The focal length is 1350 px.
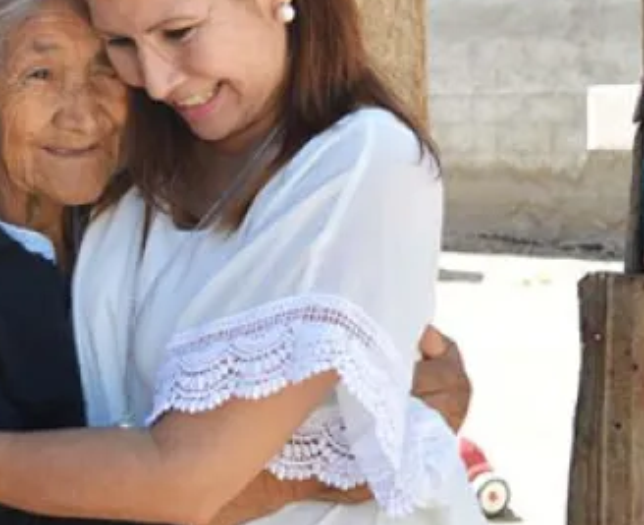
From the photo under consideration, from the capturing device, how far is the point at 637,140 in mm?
2582

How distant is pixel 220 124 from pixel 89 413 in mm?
372

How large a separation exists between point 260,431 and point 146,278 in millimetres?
276

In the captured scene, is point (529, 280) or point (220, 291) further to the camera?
point (529, 280)

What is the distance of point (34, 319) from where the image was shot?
154cm

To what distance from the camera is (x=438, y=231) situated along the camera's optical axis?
5.19ft

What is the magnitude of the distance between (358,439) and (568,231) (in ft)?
38.2

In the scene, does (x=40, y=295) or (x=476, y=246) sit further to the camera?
(x=476, y=246)

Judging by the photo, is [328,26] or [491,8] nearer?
[328,26]

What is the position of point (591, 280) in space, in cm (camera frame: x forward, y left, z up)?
(260, -50, -3)

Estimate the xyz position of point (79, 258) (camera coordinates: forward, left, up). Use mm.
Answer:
(1628, 294, 4)

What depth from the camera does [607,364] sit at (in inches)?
103

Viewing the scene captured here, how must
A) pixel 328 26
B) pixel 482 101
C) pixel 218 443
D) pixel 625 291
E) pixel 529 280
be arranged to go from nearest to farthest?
pixel 218 443 → pixel 328 26 → pixel 625 291 → pixel 529 280 → pixel 482 101

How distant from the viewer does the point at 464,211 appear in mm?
13550

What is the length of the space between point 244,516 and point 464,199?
12.1 metres

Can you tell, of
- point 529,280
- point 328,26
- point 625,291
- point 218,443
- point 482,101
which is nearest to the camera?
point 218,443

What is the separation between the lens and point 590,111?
1242 centimetres

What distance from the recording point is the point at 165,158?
1.66 m

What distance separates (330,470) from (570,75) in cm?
1218

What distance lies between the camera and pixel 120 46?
5.13ft

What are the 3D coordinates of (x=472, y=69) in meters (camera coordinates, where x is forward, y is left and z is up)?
(13.69, -1.49, 1.93)

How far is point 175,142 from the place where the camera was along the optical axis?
1.68 metres

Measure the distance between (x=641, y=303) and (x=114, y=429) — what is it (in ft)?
4.69
